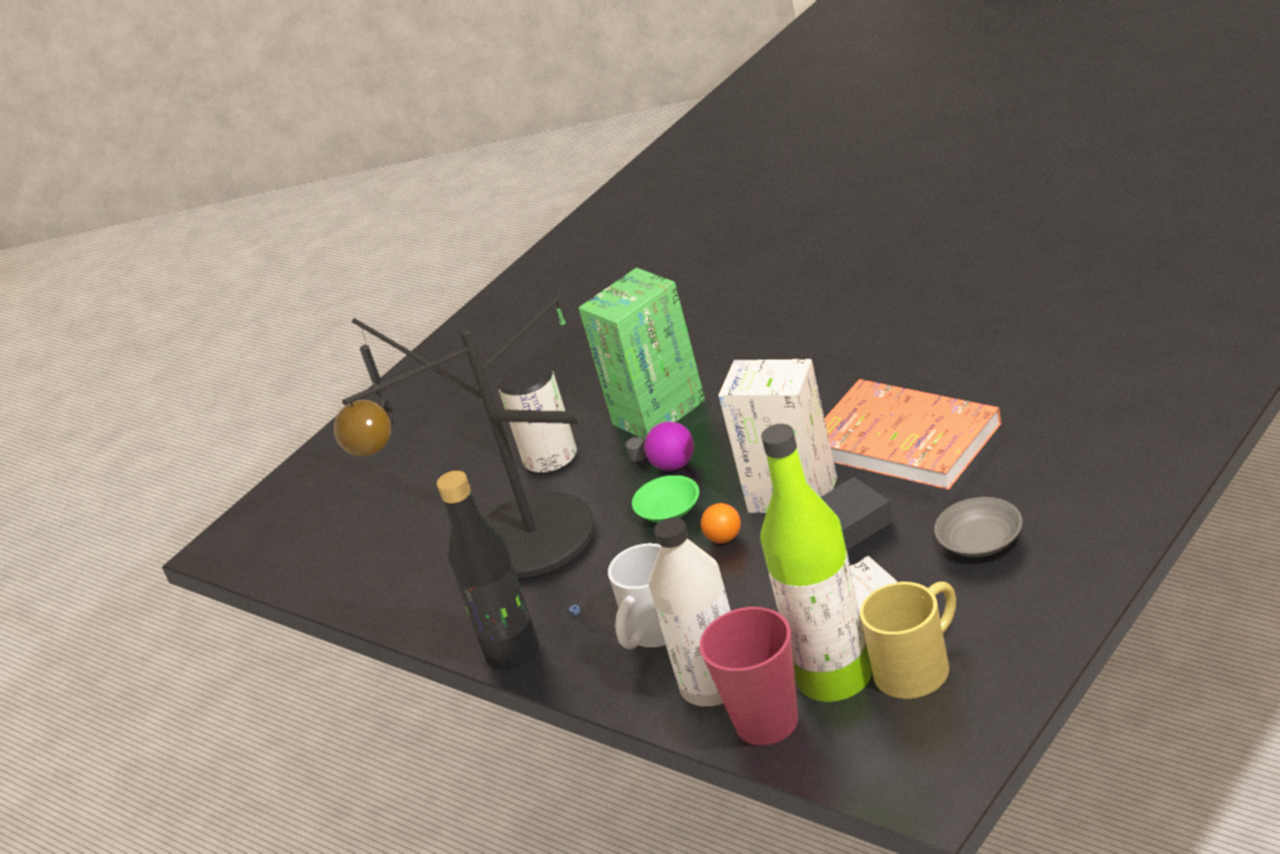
Q: So how far is the cup located at (757,687) from the bowl located at (665,498)?
A: Close to 0.44 m.
Q: So how far is the bottle located at (486,579) from the box located at (765,405)?
A: Close to 0.35 m.
Q: So how far is the point at (1076,381) from the point at (819,680)?
A: Close to 0.55 m.
Q: So how far is the point at (363,524) from the point at (890,637)?
A: Close to 0.75 m.
